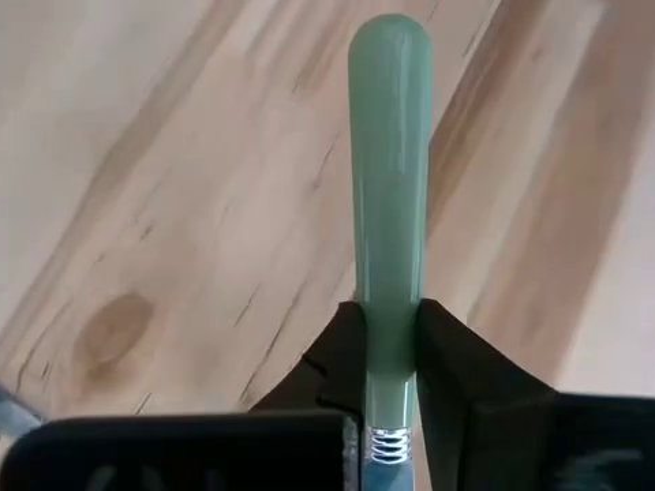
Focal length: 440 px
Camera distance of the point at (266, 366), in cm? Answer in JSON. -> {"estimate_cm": 16}
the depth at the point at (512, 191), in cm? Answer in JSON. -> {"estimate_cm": 18}
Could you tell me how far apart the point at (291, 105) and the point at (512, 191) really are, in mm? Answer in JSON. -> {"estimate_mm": 95}
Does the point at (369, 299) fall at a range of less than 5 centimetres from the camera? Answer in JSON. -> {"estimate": false}
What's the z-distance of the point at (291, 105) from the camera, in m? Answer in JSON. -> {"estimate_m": 0.17}
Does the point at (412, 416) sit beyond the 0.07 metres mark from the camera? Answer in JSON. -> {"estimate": true}
